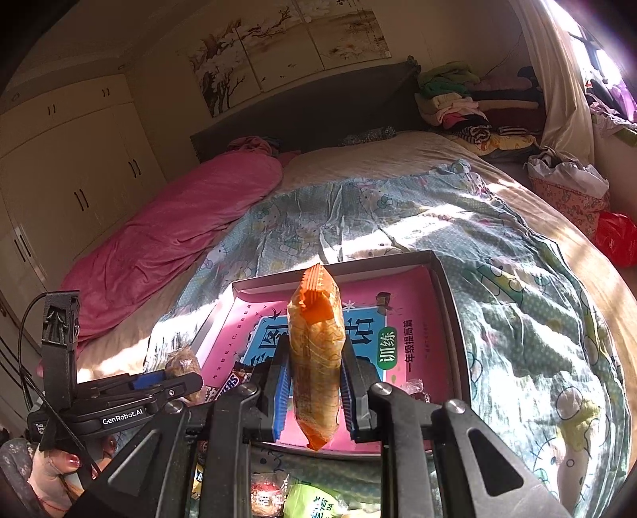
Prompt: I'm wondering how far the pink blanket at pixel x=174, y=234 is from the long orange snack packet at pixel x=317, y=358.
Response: 0.694 m

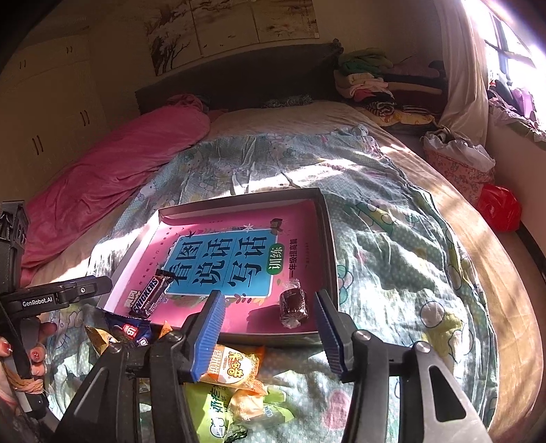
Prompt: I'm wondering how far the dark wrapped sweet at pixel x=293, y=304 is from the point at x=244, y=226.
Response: 0.171 m

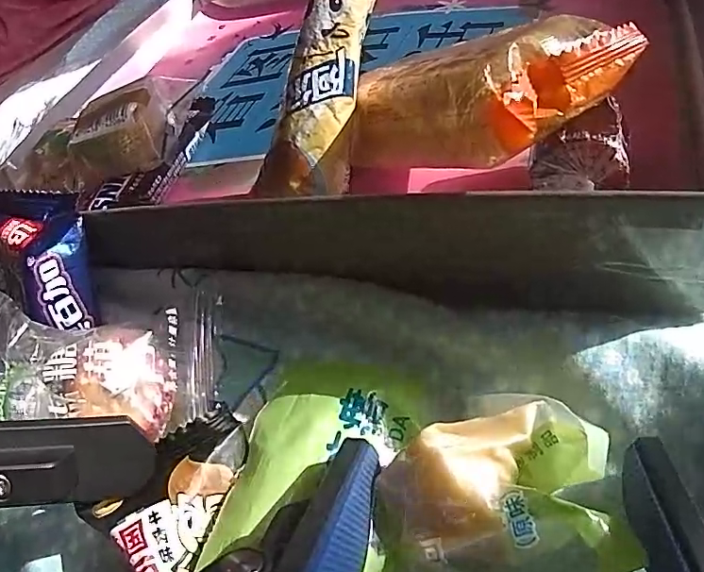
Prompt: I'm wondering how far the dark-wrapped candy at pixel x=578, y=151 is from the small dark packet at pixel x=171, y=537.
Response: 0.128 m

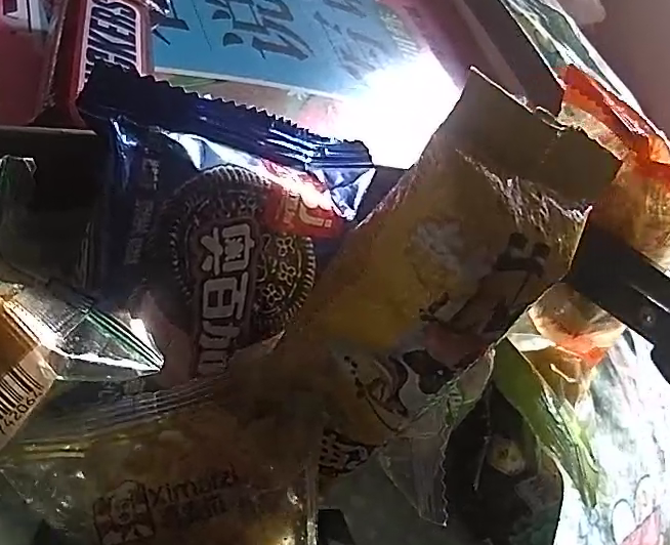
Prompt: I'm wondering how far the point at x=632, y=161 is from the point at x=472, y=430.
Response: 0.083 m

